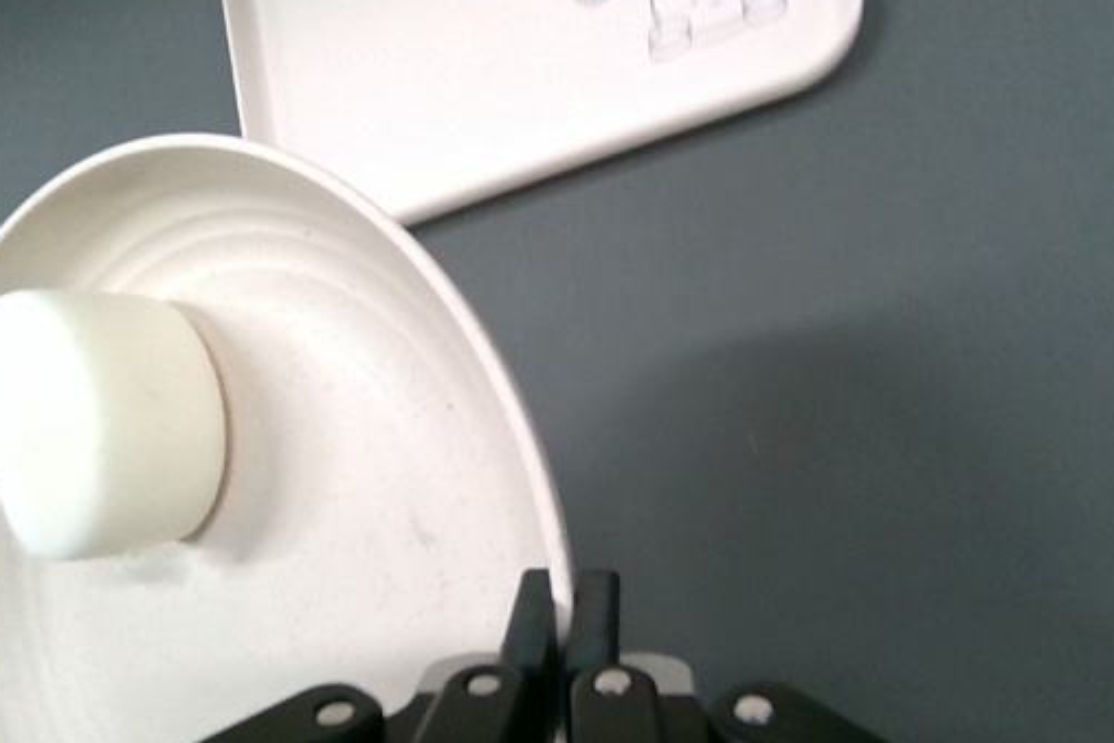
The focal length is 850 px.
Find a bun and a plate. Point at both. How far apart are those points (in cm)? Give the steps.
Bun: pixel (95, 425), depth ≈ 17.3 cm
Plate: pixel (231, 506), depth ≈ 20.2 cm
Difference in the image plane ≈ 2.7 cm
Depth difference = 20.2 - 17.3 = 2.9 cm
Total distance = √(difference in the image plane² + depth difference²) = √(2.7² + 2.9²) = 4.0 cm
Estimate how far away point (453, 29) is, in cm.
38.9
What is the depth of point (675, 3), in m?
0.35
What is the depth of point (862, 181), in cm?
32.1
